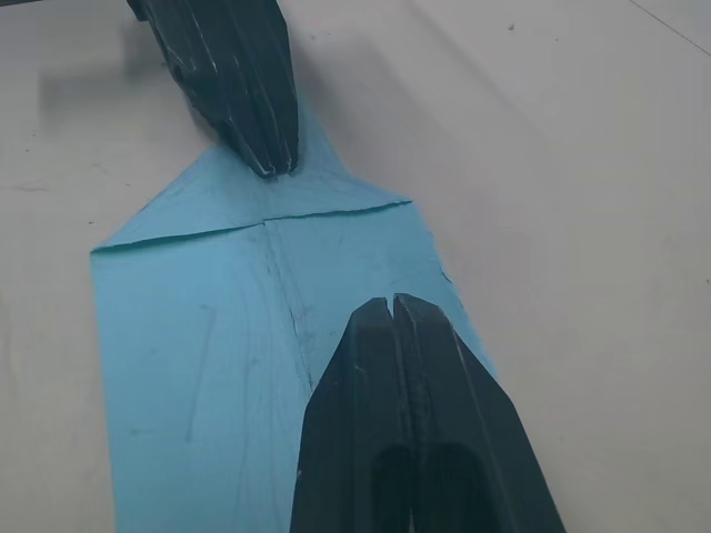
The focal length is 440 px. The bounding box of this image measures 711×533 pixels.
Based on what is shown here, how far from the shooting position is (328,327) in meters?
0.104

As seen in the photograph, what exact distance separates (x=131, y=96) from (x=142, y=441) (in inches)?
4.61

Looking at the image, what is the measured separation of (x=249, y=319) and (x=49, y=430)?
0.048 metres

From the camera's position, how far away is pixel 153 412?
0.296 ft

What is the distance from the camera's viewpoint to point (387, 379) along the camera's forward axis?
6.5 centimetres

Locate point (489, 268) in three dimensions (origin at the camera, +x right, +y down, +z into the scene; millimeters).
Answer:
(37, 1, 120)

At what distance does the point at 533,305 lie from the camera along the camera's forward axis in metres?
0.114

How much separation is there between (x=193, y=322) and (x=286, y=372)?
0.082 feet

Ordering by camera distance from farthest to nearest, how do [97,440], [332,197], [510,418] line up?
1. [332,197]
2. [97,440]
3. [510,418]

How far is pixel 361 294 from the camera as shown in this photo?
0.109 m

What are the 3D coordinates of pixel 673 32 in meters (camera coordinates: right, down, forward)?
(0.152, -0.110, 0.204)

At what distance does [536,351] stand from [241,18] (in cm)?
12.1

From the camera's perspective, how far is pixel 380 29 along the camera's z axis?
0.184 meters

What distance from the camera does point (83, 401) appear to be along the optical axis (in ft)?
0.310

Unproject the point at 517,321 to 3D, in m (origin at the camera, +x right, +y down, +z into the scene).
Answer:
(0.042, 0.015, 0.112)

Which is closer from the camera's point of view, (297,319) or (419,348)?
(419,348)

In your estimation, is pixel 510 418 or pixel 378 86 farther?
pixel 378 86

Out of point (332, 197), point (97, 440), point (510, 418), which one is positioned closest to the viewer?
point (510, 418)

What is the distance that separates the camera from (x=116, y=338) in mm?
98

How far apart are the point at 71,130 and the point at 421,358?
5.41 inches

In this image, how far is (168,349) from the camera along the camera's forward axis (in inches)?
3.84

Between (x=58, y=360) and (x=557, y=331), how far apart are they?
0.399 feet
